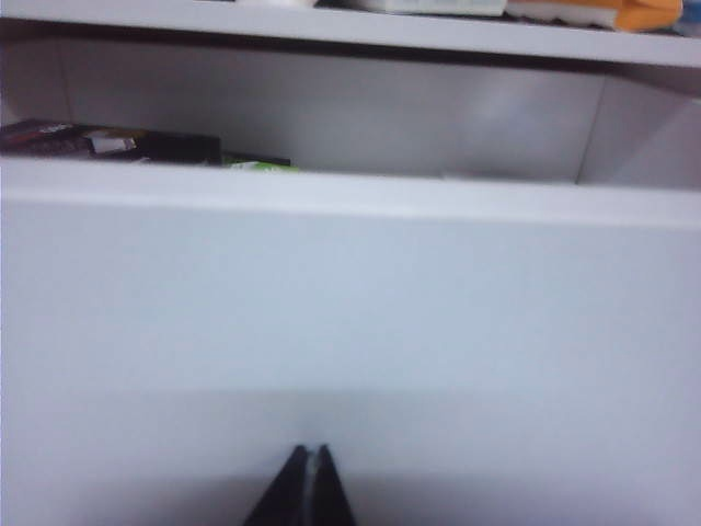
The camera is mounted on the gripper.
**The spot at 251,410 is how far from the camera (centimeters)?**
The spot at 251,410 sits about 9.0 centimeters away.

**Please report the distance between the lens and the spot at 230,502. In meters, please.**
0.097 meters from the camera.

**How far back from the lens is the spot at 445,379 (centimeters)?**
Maybe 9.2 centimeters.

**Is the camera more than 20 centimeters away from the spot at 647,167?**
yes

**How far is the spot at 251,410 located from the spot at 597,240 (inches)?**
It's about 2.6 inches.

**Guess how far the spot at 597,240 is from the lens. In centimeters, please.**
Depth: 8.4 centimeters.

